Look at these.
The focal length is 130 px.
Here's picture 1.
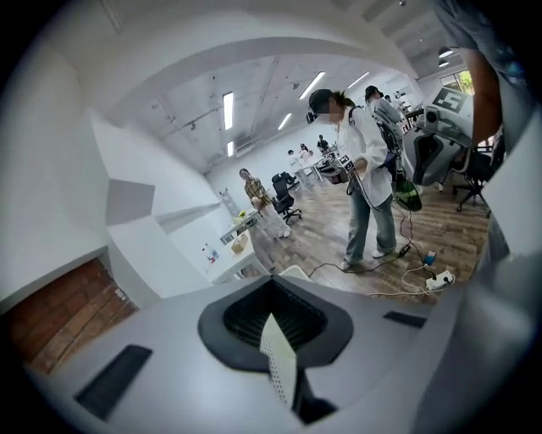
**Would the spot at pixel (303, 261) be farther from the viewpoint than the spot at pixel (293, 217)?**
Nope.

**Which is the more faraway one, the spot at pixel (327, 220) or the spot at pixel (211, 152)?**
The spot at pixel (211, 152).

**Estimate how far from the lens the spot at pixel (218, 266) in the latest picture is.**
Approximately 1.25 m.

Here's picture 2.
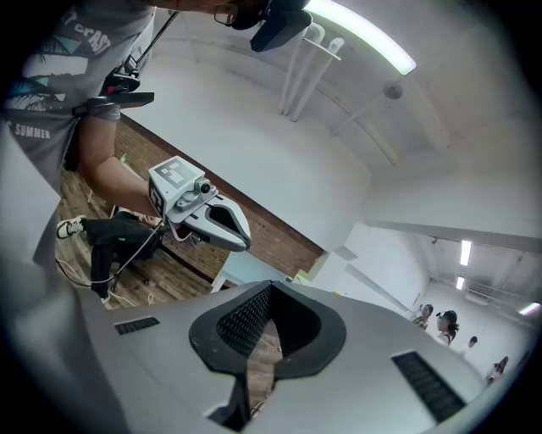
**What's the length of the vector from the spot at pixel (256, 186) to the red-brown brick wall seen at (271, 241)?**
Approximately 0.82 m.

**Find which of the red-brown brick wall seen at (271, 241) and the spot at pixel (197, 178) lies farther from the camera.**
The red-brown brick wall seen at (271, 241).

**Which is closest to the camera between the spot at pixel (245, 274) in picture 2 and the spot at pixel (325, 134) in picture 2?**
The spot at pixel (245, 274) in picture 2.

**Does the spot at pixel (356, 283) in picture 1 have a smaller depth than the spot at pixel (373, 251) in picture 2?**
Yep.

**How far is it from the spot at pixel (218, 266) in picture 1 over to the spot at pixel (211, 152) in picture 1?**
Approximately 4.26 m.

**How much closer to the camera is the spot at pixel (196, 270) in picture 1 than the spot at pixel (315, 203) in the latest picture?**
0.95 m.

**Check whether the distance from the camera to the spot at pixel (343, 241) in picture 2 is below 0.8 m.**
Nope.

